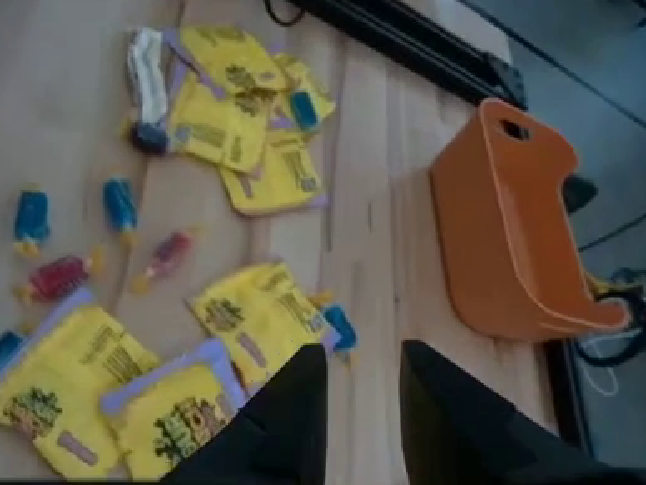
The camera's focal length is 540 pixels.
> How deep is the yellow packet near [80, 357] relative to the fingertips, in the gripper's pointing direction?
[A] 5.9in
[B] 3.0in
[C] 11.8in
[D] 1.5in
A
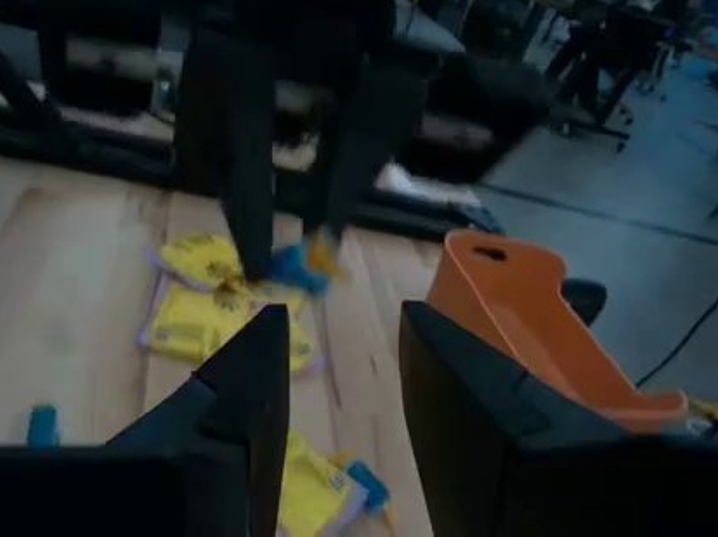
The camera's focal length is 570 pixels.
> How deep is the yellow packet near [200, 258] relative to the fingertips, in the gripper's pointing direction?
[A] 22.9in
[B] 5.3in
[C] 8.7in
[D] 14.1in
D
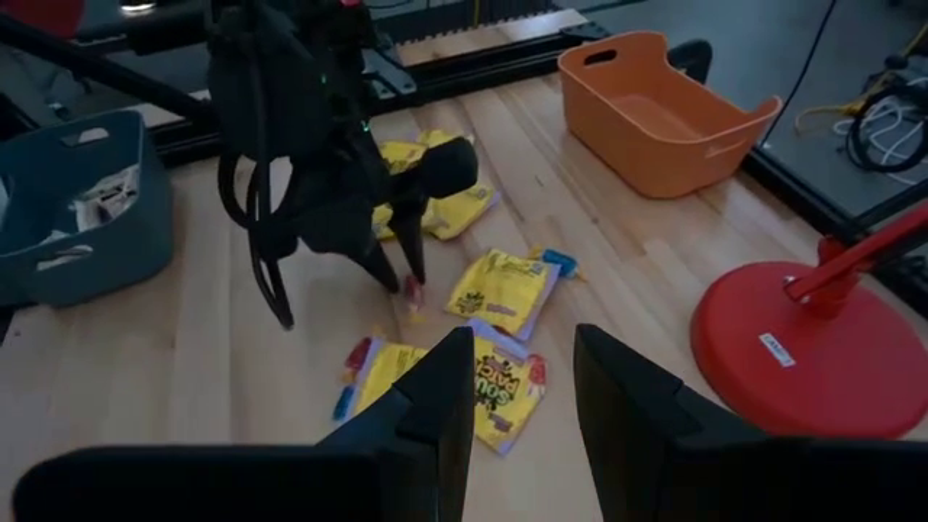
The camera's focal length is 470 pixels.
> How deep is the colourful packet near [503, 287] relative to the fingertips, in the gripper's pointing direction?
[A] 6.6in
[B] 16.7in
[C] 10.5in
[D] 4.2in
C
